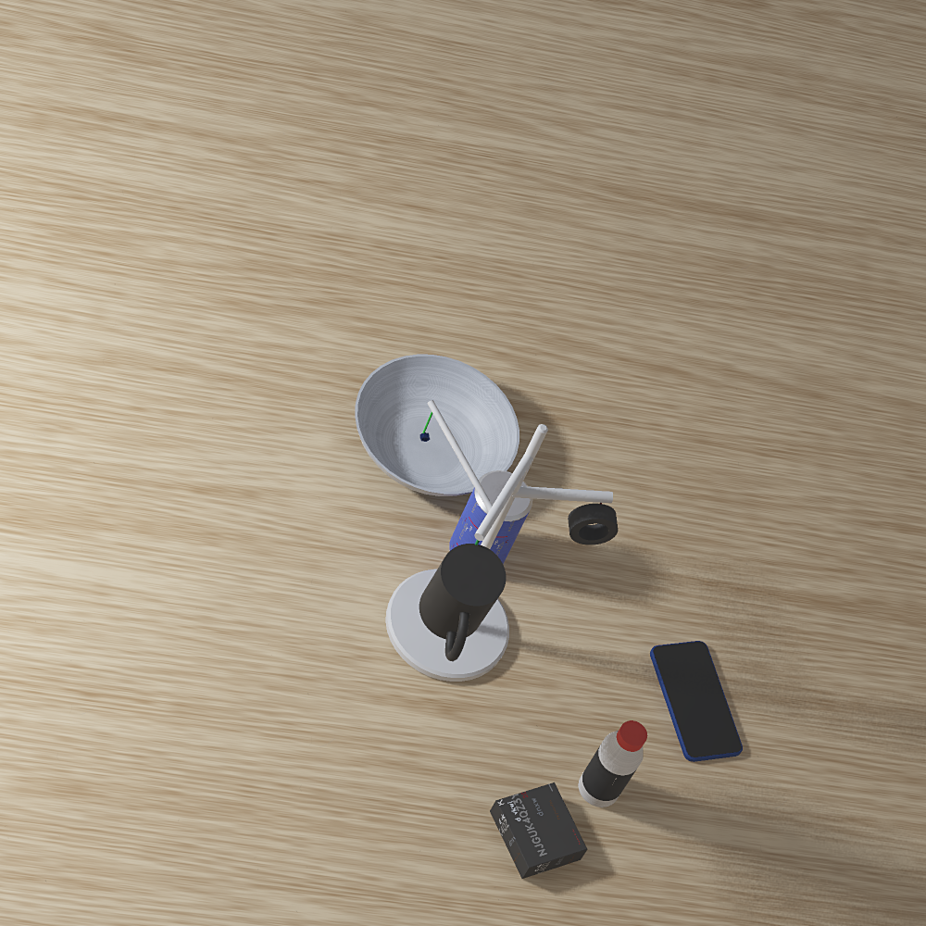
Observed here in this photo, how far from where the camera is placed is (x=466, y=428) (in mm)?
3043

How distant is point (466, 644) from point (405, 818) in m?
0.224

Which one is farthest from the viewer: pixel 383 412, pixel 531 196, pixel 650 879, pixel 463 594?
pixel 531 196

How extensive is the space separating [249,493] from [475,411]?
296 millimetres

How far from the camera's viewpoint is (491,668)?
286.4cm

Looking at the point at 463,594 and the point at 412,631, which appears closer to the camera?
the point at 463,594

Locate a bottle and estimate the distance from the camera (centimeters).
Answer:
(613,765), 274.0 centimeters

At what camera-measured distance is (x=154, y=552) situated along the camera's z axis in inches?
112.17

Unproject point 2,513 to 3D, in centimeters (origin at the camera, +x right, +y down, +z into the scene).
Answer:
(-49.9, 5.5, 282.8)

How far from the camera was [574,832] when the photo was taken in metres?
2.754

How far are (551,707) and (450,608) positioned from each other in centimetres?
35.2

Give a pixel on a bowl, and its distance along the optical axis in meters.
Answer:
(406, 415), 3.035 meters

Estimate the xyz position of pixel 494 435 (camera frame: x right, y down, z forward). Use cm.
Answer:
(3.6, -3.2, 302.7)

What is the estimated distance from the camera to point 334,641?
2.844 m

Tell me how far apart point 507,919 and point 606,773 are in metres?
0.186

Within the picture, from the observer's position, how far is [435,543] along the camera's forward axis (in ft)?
9.679

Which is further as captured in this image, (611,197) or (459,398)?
(611,197)

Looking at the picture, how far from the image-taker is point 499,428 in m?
3.027

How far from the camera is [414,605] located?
2.879 m
